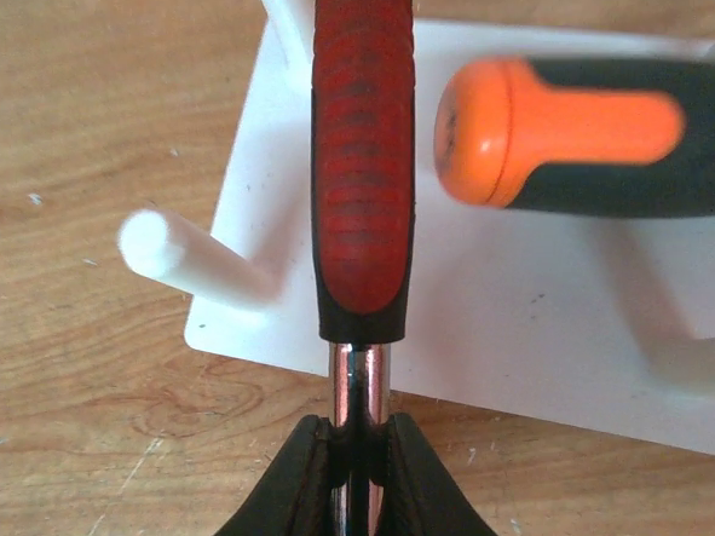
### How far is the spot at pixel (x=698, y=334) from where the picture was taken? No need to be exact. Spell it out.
One hundred twenty-five millimetres.

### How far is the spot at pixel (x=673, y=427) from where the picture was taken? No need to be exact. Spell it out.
One hundred twenty-three millimetres.

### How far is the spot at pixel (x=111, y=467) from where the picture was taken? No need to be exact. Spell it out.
One hundred fifty-two millimetres.

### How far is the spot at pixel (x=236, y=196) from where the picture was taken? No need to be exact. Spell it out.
One hundred fifty-one millimetres.

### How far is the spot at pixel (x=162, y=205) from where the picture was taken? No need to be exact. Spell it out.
One hundred seventy-one millimetres.

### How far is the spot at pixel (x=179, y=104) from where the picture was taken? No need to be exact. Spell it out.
One hundred eighty millimetres.

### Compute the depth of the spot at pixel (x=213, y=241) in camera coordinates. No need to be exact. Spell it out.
One hundred one millimetres.

